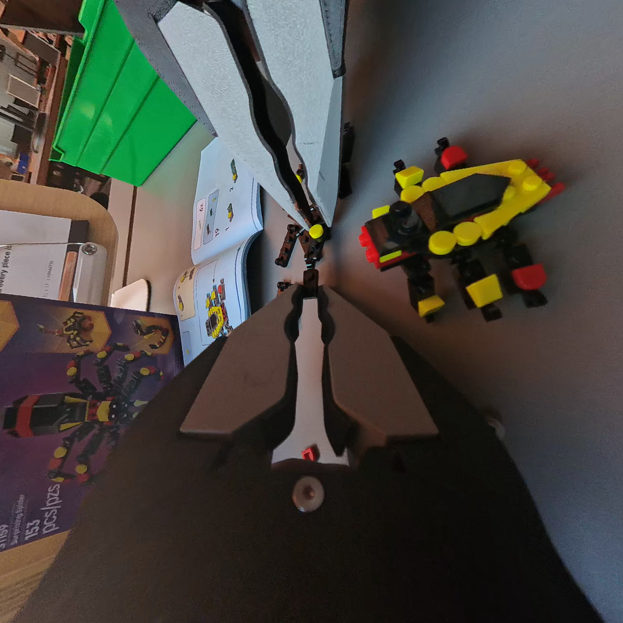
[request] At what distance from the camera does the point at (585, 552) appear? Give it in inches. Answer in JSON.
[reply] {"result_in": 3.1}
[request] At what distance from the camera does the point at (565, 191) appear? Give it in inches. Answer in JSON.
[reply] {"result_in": 3.6}
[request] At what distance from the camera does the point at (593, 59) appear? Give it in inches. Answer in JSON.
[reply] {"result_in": 3.6}
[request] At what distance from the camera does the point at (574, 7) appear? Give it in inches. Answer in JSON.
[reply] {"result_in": 3.8}
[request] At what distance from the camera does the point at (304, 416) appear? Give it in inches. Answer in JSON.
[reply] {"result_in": 5.9}
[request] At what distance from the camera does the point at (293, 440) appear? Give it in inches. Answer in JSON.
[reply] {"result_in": 6.0}
